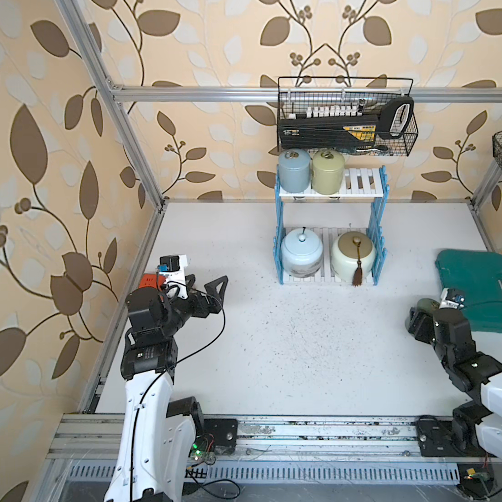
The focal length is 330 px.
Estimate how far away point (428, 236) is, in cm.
123.7
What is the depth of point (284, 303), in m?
0.97
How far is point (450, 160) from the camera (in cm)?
112.7
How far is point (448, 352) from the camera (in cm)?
65.8
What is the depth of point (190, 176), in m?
1.19
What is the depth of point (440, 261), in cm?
101.5
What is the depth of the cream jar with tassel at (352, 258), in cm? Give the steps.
Real size: about 16.1 cm
Opposite edges: (352, 230), (352, 285)
Size in the image = 285 - 230 = 55 px
Distance = focal length * real size / size in the image = 330 * 16.1 / 55 = 96.6 cm
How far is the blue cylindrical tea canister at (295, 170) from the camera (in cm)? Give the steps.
Real size: about 11.9 cm
Opposite edges: (295, 148), (295, 193)
Size in the image = 193 - 148 = 45 px
Distance = focal length * real size / size in the image = 330 * 11.9 / 45 = 87.3 cm
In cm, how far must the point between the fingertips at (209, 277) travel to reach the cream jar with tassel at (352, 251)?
39.4
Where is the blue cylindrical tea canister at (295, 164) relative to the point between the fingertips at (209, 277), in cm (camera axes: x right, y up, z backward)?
20.2, 27.2, -2.1
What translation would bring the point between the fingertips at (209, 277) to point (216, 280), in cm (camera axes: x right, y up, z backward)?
3.3, 0.1, 6.4
